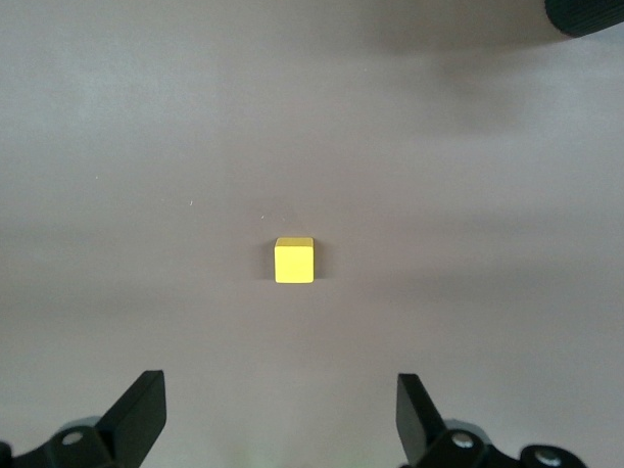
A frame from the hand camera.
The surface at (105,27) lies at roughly 48.7 centimeters from the camera.
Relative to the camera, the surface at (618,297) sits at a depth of 57.0 centimeters.
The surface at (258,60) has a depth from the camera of 49.7 centimeters.
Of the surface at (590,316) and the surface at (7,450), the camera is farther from the surface at (590,316).
